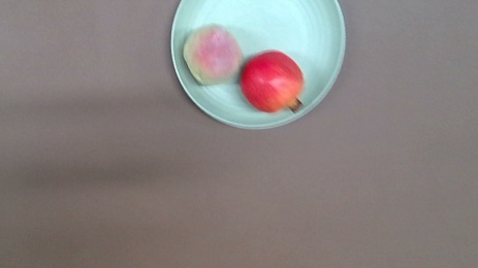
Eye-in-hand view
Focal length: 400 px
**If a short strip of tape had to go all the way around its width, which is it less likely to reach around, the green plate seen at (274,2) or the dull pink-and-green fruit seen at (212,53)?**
the green plate

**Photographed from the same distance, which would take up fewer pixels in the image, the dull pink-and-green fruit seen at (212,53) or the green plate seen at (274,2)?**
the dull pink-and-green fruit

